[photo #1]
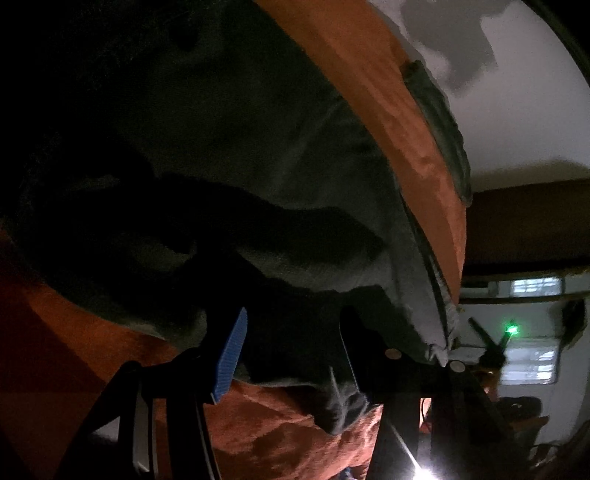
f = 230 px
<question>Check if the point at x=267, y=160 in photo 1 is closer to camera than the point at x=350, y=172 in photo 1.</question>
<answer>yes</answer>
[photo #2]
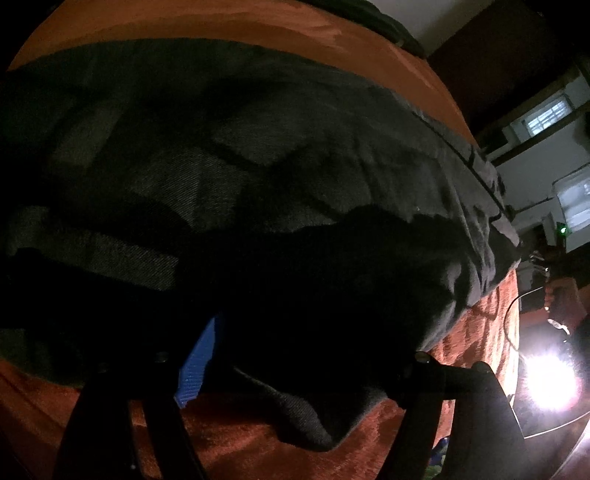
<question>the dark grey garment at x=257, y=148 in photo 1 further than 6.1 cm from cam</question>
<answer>yes</answer>
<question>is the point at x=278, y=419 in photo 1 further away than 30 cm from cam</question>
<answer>no</answer>
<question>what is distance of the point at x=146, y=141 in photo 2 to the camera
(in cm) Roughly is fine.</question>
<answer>10</answer>
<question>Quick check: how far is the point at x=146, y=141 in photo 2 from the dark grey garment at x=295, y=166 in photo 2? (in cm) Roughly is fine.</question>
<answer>9</answer>
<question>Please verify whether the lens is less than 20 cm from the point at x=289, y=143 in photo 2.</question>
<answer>yes</answer>
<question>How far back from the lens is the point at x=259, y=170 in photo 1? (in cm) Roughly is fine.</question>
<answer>15</answer>
